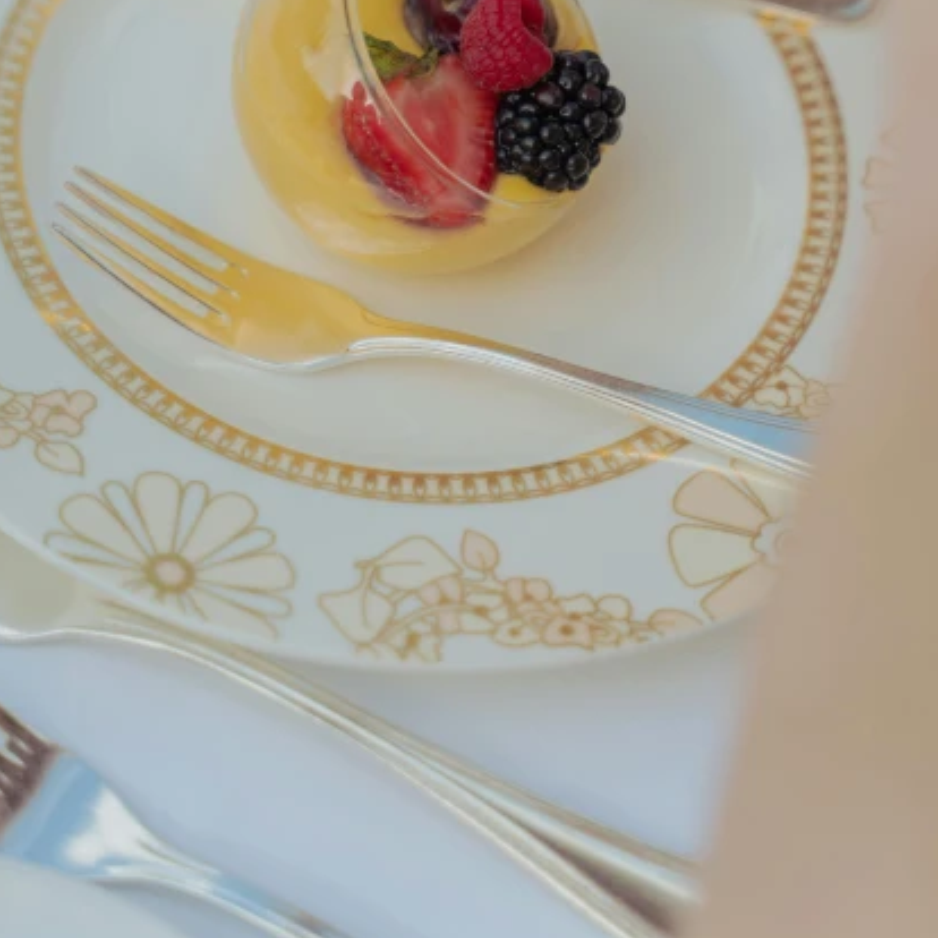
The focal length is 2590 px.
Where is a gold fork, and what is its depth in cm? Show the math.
Position in the image: (345, 325)
Endpoints: (60, 229), (807, 467)
Apparent span = √((807 − 60)² + (467 − 229)²) = 784 px
Real span ≈ 14.5 cm
Distance = focal length × real span ÷ apparent span = 2590 × 14.5 ÷ 784 = 47.9 cm
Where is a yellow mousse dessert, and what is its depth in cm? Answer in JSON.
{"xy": [418, 84], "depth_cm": 49.5}
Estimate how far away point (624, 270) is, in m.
0.50
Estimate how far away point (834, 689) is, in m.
0.33
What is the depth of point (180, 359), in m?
0.47
